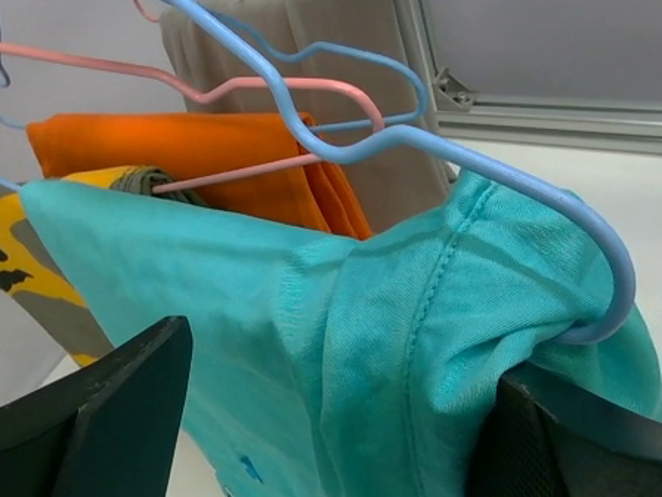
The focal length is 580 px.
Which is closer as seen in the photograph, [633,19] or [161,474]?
[161,474]

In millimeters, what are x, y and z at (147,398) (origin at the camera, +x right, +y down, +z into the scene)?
(-37, 30, 114)

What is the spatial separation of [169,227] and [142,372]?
0.335 ft

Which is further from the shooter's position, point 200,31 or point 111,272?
point 200,31

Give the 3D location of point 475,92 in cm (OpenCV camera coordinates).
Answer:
(17.7, -19.2, 71.9)

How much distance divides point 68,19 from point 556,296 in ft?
2.248

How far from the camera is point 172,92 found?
77.4cm

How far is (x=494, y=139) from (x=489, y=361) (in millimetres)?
636

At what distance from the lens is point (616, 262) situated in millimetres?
99

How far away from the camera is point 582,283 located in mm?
105

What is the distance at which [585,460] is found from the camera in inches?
2.72

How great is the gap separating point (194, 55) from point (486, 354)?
46.5 cm

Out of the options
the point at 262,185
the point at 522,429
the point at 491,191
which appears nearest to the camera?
the point at 522,429

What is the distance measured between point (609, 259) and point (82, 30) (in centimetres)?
69.6

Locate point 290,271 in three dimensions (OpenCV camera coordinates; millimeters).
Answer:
(-11, 6, 152)

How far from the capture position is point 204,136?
34.9 cm

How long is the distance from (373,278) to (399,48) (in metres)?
0.324

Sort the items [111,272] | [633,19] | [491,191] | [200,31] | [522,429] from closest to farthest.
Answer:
[522,429] → [491,191] → [111,272] → [200,31] → [633,19]

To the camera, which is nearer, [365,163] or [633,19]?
[365,163]

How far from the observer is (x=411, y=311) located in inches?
4.33

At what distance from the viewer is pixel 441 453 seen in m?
0.108

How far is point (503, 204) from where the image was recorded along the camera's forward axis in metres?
0.110

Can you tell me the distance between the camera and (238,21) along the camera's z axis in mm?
458
